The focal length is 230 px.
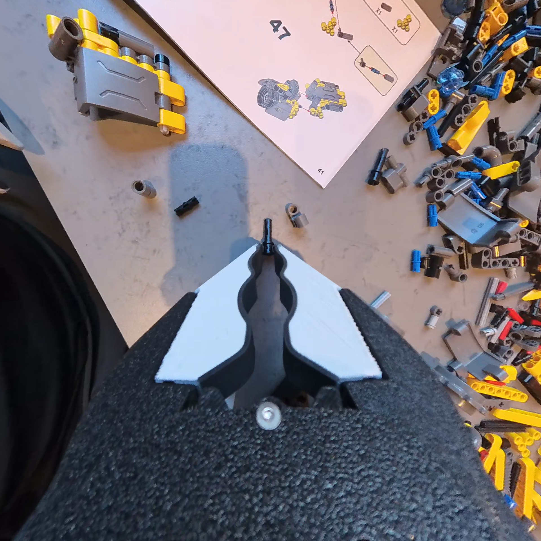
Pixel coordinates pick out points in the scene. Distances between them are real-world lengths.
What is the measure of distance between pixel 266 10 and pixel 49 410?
1.097ft

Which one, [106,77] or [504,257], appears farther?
[504,257]

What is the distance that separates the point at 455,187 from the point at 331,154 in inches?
3.60

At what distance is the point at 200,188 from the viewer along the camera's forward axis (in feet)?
0.481

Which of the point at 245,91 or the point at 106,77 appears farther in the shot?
the point at 245,91

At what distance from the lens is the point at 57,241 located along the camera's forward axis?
0.239 metres

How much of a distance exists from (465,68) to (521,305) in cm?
18.2

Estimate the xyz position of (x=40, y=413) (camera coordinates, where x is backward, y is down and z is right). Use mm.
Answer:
(-188, 118, -190)

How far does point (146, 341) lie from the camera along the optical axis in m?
0.074

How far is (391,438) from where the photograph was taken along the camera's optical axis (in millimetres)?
48

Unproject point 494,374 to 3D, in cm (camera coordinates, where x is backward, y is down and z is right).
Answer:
(-16.6, 7.6, 16.4)

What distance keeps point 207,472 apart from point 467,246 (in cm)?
20.9

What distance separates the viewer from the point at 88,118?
13.4 centimetres

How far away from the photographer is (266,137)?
0.483ft

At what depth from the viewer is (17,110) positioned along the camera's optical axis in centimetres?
12.9

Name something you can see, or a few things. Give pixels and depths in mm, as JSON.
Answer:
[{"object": "open instruction booklet", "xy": [263, 73], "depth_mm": 139}, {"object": "grey table", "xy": [88, 175], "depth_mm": 138}, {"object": "small grey connector", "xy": [296, 216], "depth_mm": 148}, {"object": "small black pin", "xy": [267, 234], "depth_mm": 149}]

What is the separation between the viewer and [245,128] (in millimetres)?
145

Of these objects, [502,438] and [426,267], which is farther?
[502,438]
